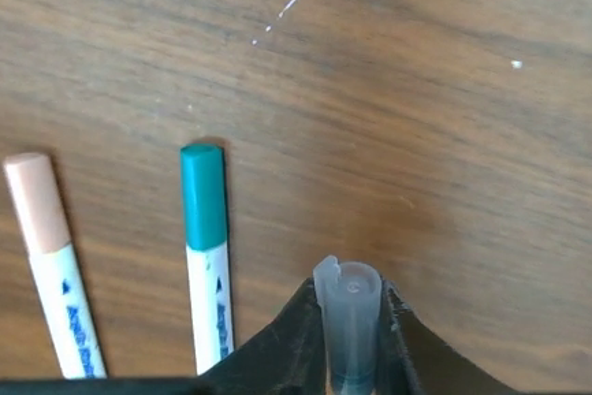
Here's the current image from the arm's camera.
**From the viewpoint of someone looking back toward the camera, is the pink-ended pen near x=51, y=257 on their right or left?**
right

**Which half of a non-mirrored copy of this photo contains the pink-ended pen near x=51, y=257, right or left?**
left

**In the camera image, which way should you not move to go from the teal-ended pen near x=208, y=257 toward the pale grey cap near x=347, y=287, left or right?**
left

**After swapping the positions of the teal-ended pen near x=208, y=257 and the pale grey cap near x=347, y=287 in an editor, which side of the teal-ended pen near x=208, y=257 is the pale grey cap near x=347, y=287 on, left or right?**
left

